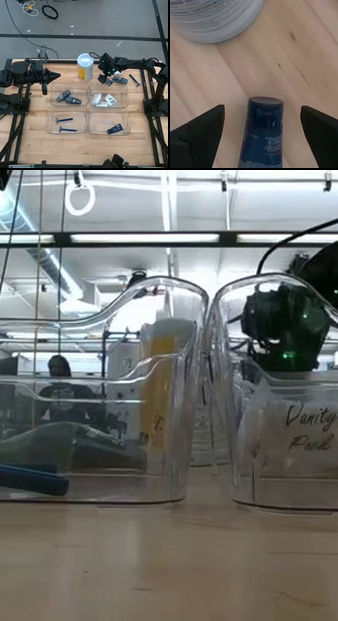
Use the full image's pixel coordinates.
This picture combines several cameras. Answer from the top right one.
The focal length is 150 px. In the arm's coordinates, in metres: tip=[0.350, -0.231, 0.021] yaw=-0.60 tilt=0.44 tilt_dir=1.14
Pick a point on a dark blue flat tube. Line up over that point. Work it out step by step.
Dark blue flat tube: at (262, 135)
Where the gripper would land: (266, 110)
Offset right in the picture ≈ -0.003 m
Offset up in the picture ≈ -0.019 m
Picture right, in the arm's axes = (cos(yaw), sin(yaw)) = (cos(-0.60), sin(-0.60)) = (0.825, -0.565)
Picture up, in the arm's axes = (-sin(yaw), cos(yaw)) = (0.565, 0.825)
Move = offset right × picture right + offset up × picture up = -0.003 × (0.825, -0.565) + (-0.019) × (0.565, 0.825) = (-0.013, -0.014) m
New position = tip + move = (0.350, -0.231) + (-0.013, -0.014) = (0.337, -0.245) m
Distance to move = √((-0.013)² + (-0.014)²) = 0.019 m
Lined up already (within 0.02 m)? 0.019 < 0.02, so yes
